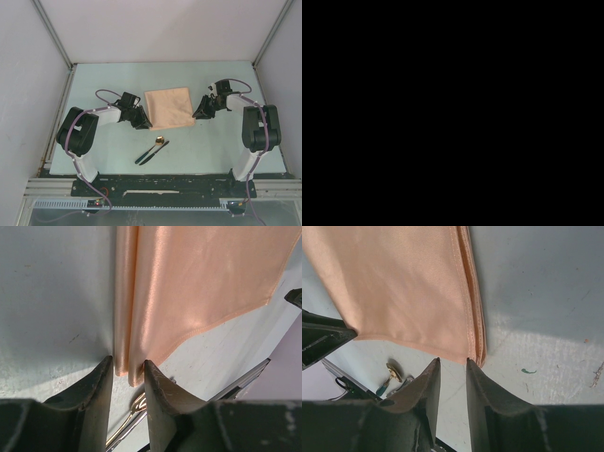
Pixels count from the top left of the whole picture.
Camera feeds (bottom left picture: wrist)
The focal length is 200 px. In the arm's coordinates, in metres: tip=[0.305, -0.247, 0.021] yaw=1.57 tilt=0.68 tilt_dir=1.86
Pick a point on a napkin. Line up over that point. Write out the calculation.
Napkin: at (193, 282)
Going straight down, the gripper lands at: (125, 361)
Error right in the image ≈ 0.073 m
Error up in the image ≈ 0.039 m
Image right, in the arm's axes = (cos(yaw), sin(yaw)) = (cos(1.57), sin(1.57)) = (0.001, 1.000)
Image up, in the arm's axes = (-sin(yaw), cos(yaw)) = (-1.000, 0.001)
Move = error right × image right + error up × image up = 0.073 × (0.001, 1.000) + 0.039 × (-1.000, 0.001) = (-0.039, 0.073) m
New position = tip + move = (0.305, -0.247) + (-0.039, 0.073) = (0.266, -0.174) m
Distance to move = √((-0.039)² + 0.073²) = 0.083 m
Lined up already (within 0.02 m)? 0.083 ≥ 0.02, so no
